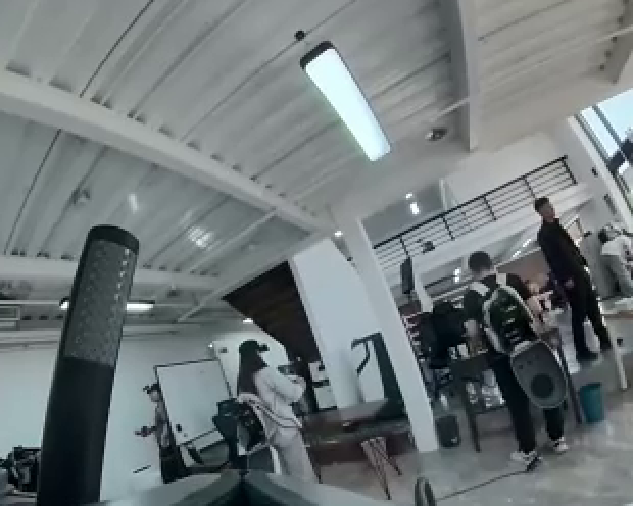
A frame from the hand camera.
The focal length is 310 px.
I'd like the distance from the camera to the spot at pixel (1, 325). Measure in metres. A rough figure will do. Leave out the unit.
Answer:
2.2
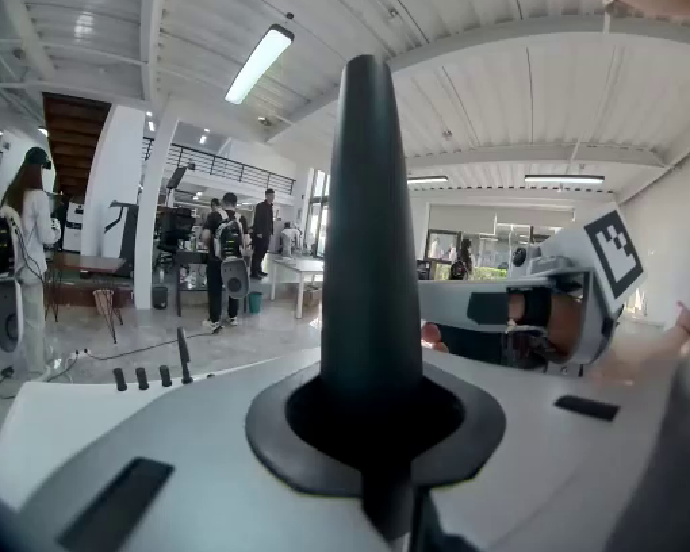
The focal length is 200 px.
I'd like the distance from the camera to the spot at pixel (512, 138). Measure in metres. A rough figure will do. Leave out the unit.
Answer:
1.7
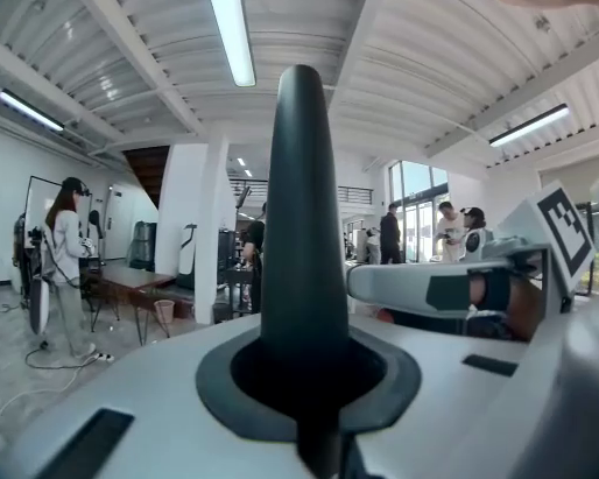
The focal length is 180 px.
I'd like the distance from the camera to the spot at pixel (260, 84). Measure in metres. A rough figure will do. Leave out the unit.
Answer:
1.5
